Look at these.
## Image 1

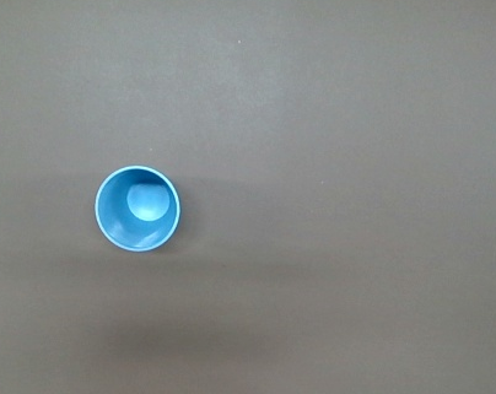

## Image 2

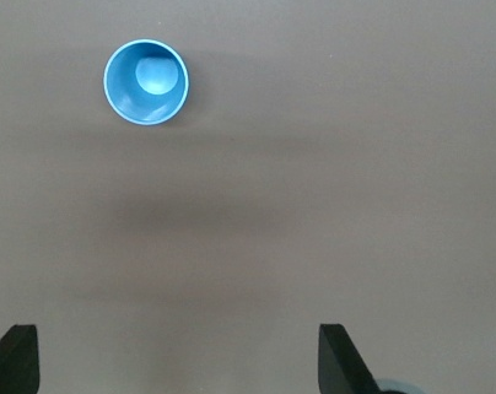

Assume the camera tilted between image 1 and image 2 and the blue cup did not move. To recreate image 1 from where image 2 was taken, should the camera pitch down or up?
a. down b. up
b. up
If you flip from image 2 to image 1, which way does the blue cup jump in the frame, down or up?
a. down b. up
a. down
